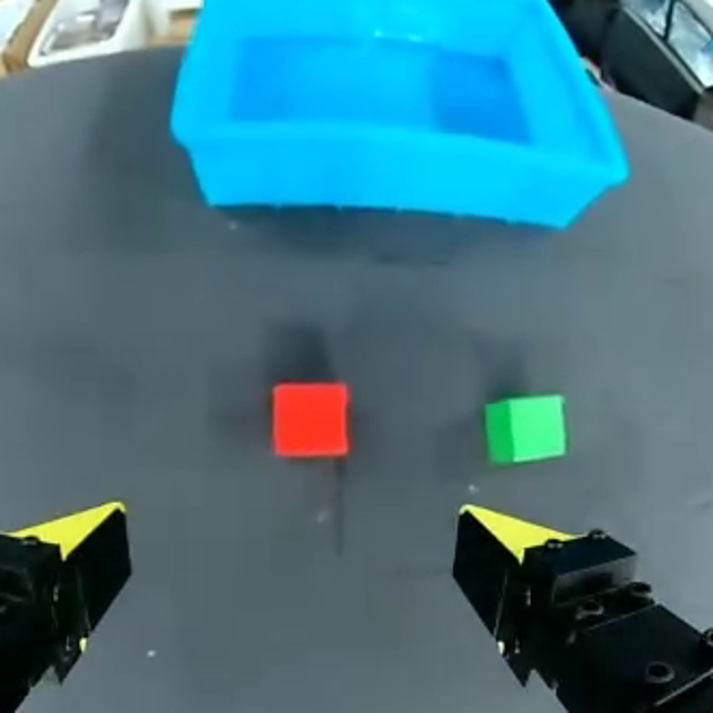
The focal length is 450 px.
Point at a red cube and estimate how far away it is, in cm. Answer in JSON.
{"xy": [310, 417], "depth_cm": 19.0}
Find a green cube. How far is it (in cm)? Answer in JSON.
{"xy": [522, 428], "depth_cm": 18.9}
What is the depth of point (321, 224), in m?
0.242
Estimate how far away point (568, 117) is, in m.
0.209
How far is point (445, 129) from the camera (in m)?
0.258
